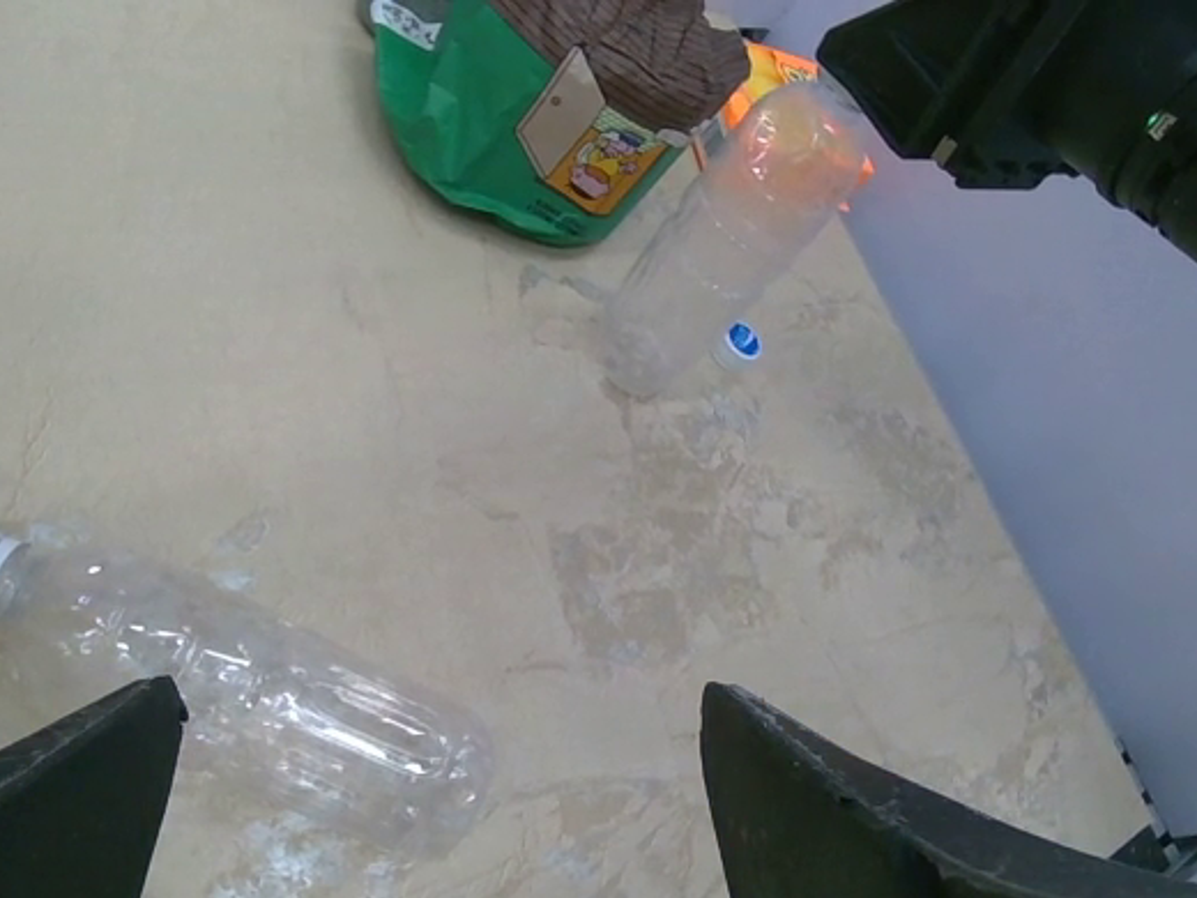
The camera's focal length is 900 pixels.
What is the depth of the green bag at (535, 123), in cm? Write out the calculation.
Real size ≈ 16.8 cm
Edges: (390, 123), (700, 123)
Size in pixels = 700 - 390 = 310 px
Distance from the camera = focal length · real size / size in pixels = 900 · 16.8 / 310 = 48.8 cm
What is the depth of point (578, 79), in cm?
44.6
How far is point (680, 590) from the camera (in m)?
0.493
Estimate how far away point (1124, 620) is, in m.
0.636
